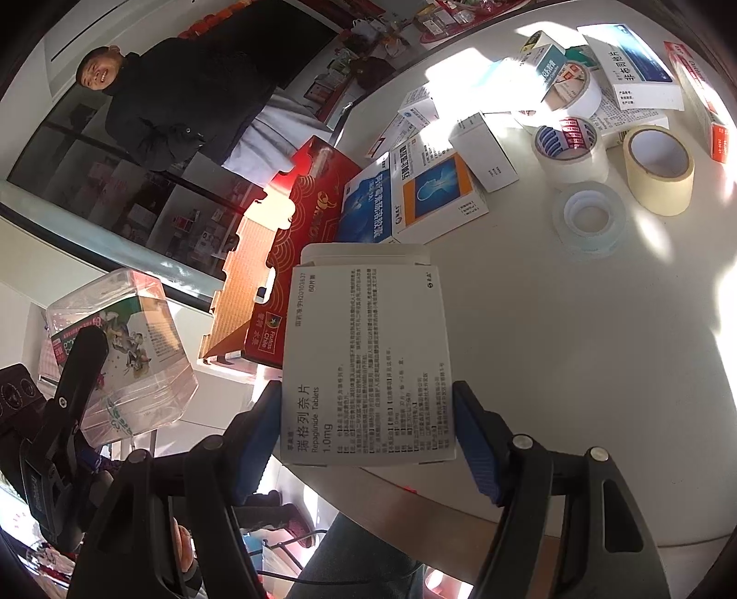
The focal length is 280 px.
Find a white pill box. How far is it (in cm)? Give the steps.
Pixel: (366, 364)
Endpoints: (283, 354), (450, 358)
Apparent span = sqrt((450 - 283)**2 + (358 - 354)**2) = 167 px
Real span ~ 6.1 cm
Distance = focal length * real span / apparent span = 280 * 6.1 / 167 = 10.2 cm
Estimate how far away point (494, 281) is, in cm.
15.7
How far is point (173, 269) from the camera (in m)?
0.909
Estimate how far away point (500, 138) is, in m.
0.183
